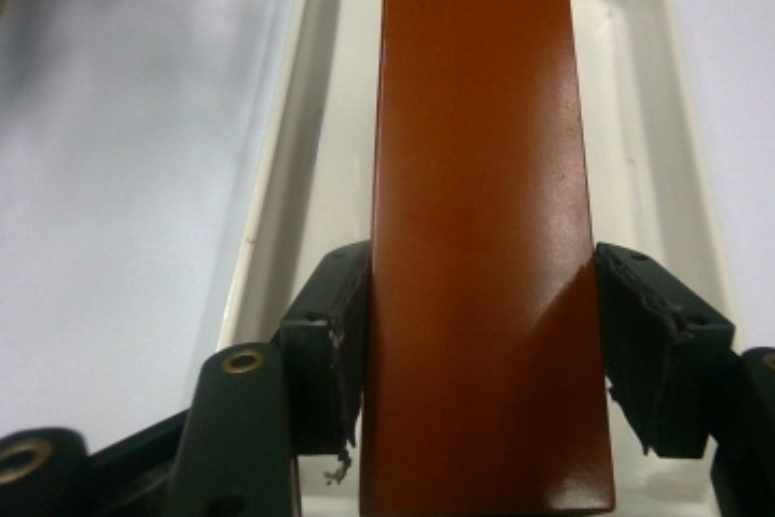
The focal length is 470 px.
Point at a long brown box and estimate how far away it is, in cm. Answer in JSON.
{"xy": [485, 421], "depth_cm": 8.2}
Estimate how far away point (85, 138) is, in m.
0.21
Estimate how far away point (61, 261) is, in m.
0.19
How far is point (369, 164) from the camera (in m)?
0.23
